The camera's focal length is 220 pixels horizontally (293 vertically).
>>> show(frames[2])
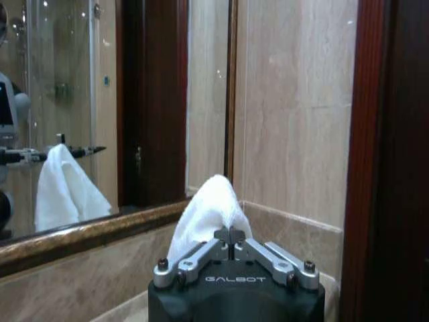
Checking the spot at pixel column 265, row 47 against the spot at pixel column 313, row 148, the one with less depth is the spot at pixel column 313, row 148.
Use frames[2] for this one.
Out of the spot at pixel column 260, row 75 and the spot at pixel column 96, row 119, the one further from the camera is the spot at pixel column 96, row 119.
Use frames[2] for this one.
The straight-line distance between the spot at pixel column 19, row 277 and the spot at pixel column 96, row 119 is 159.2 centimeters.
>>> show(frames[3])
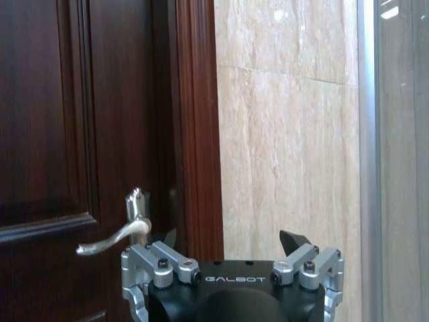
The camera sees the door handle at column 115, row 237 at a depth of 36.6 centimeters.
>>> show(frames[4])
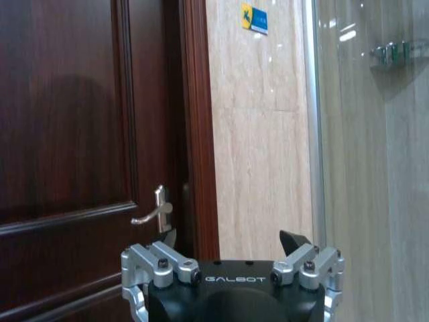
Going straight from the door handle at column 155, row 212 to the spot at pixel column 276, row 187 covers 43.2 centimeters.
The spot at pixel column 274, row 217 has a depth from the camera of 78.4 centimeters.
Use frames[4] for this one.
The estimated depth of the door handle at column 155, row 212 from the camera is 60.6 centimeters.
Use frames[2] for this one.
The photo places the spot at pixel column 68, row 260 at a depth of 44.3 centimeters.
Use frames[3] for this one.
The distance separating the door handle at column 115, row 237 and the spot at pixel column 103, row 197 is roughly 6.8 centimeters.
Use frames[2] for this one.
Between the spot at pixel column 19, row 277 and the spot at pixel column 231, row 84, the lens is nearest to the spot at pixel column 19, row 277.
